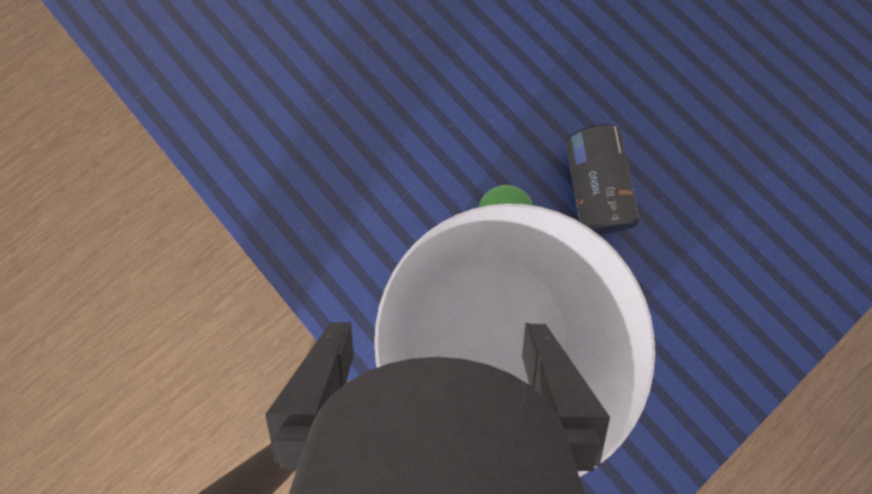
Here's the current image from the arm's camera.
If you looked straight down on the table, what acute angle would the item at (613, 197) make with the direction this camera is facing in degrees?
11°
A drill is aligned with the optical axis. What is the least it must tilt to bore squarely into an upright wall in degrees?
79°
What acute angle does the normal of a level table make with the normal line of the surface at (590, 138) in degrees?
28°
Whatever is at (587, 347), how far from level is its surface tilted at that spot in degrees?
85°
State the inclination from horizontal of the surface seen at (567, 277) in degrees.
86°
